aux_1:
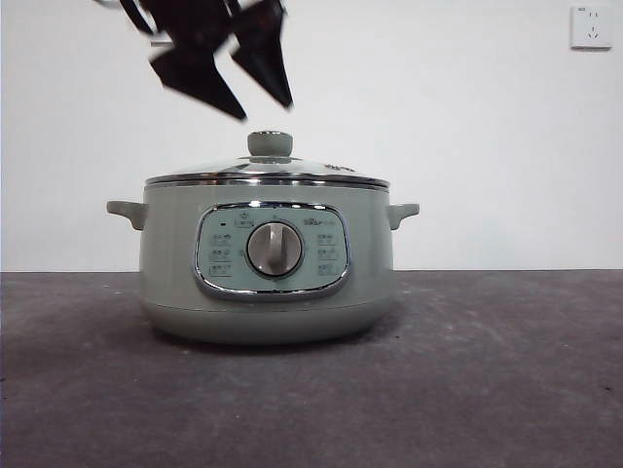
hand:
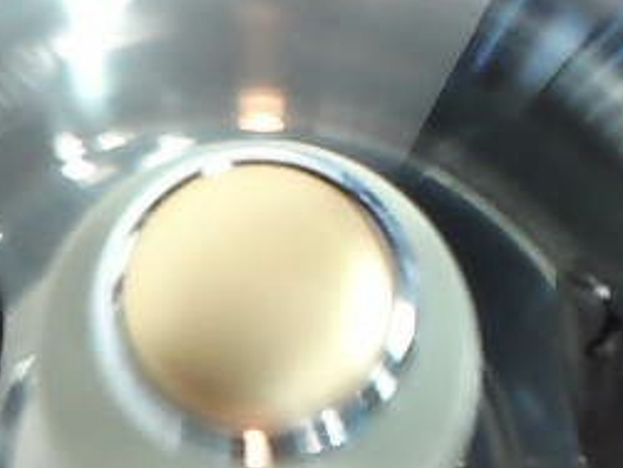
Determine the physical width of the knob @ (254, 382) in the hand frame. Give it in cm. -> 4 centimeters.
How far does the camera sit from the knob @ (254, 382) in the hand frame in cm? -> 15 centimeters.
